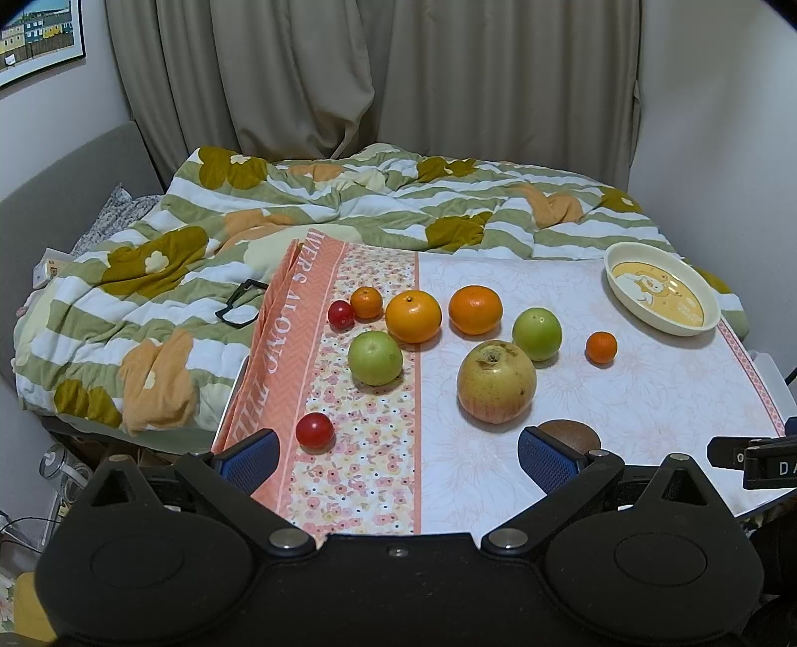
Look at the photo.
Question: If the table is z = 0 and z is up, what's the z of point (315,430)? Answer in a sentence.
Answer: Its height is 2.1 centimeters.

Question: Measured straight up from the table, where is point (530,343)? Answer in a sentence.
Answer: Its height is 2.8 centimeters.

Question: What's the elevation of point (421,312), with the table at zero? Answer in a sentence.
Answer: Its height is 3.8 centimeters.

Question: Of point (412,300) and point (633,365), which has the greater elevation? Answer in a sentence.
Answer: It's point (412,300).

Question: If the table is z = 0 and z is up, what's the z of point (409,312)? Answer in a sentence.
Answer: It's 3.9 centimeters up.

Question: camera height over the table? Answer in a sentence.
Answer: It's 28.8 centimeters up.

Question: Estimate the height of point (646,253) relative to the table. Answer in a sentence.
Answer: It's 2.3 centimeters up.

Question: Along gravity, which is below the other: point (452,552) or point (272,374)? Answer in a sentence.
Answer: It's point (272,374).

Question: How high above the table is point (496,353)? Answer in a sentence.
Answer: Its height is 5.5 centimeters.

